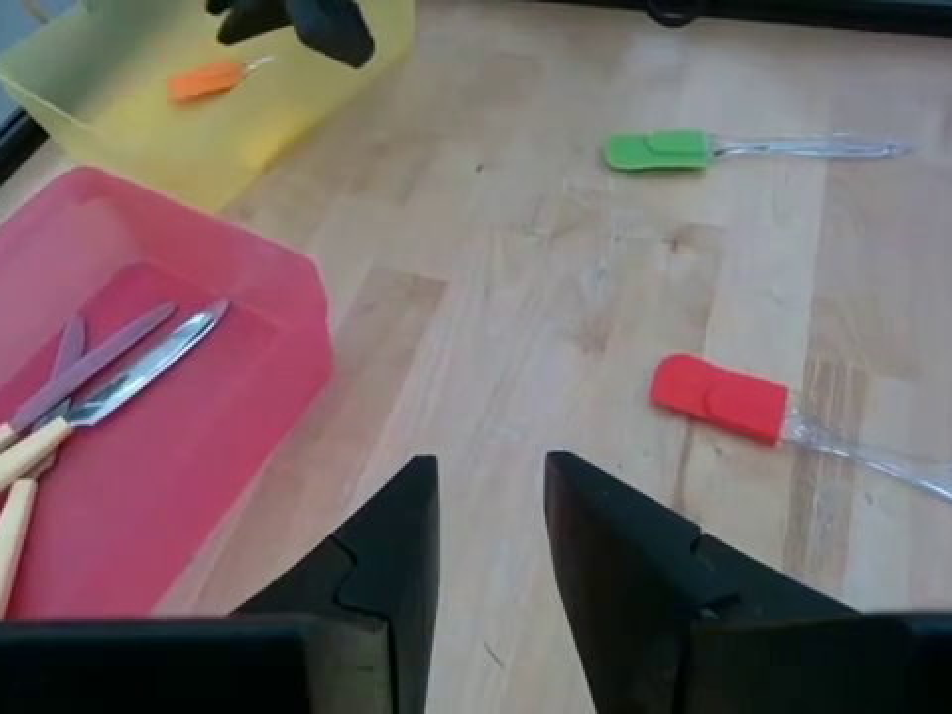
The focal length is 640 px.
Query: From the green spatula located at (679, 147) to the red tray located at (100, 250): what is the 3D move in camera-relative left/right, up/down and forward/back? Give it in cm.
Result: Left: 35.2cm; down: 6.4cm; back: 0.5cm.
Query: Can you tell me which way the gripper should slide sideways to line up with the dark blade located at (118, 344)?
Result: Left.
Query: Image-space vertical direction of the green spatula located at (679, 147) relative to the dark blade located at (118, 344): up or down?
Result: Up.
